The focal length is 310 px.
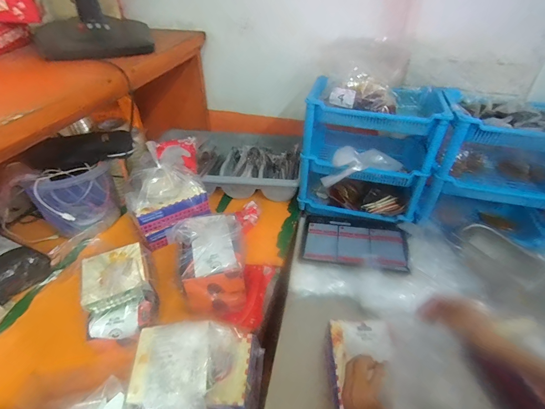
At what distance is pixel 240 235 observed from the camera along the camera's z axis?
64.1cm

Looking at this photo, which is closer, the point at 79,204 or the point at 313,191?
the point at 79,204

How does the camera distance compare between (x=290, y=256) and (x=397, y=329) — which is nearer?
(x=397, y=329)

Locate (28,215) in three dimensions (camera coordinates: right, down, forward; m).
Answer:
(-0.645, 0.030, 0.808)

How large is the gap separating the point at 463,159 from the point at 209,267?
0.663 metres

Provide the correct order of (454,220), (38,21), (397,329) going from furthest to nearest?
(454,220) > (38,21) > (397,329)

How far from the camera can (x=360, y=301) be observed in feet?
2.064

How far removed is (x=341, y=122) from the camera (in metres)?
0.672

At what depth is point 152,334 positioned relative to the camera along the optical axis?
0.461 metres

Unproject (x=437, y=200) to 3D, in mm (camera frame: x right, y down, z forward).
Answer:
(418, -10, 774)

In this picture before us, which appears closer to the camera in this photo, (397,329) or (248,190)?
(397,329)

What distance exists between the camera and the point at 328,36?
2.662 ft

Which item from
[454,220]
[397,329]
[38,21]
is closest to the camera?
[397,329]

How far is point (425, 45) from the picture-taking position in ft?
2.253

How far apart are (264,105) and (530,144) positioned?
0.738 metres

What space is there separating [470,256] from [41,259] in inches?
36.35

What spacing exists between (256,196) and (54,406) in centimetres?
60.5

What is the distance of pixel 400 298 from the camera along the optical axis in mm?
613

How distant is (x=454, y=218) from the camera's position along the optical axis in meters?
0.802

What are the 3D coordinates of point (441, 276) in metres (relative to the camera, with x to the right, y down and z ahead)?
(0.352, 0.150, 0.639)

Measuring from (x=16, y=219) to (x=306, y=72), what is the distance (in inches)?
34.73

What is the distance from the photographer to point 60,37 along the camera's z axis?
2.289 feet

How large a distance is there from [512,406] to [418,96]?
2.040ft
